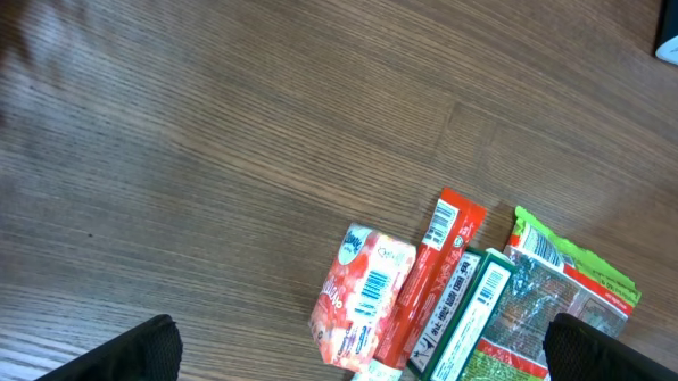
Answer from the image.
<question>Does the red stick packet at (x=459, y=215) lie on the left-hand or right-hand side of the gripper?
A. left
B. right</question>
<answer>B.</answer>
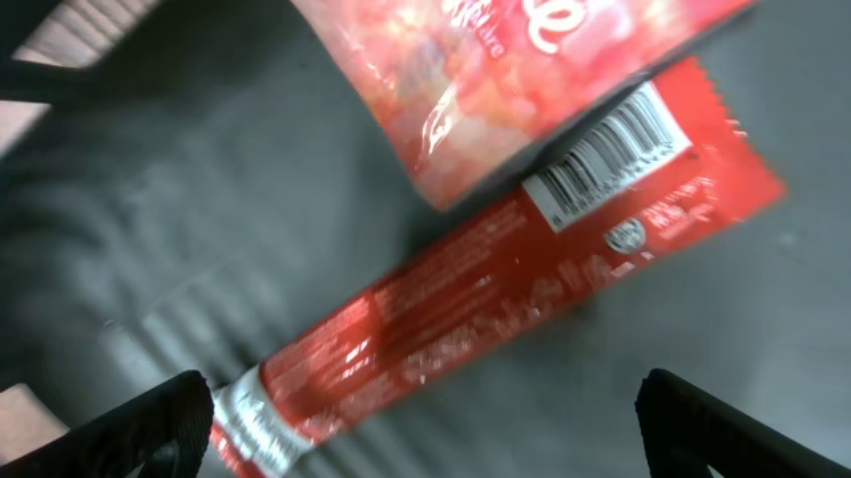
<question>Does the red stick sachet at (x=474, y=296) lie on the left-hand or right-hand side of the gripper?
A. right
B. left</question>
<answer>A.</answer>
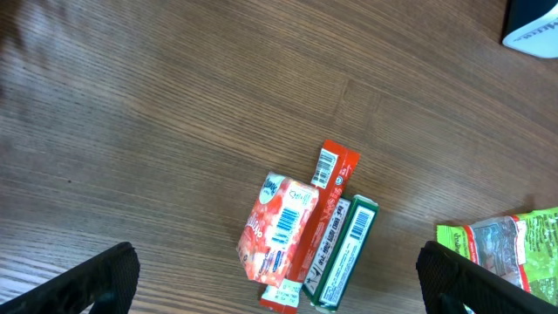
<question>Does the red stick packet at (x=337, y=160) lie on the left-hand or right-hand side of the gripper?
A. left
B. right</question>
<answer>B.</answer>
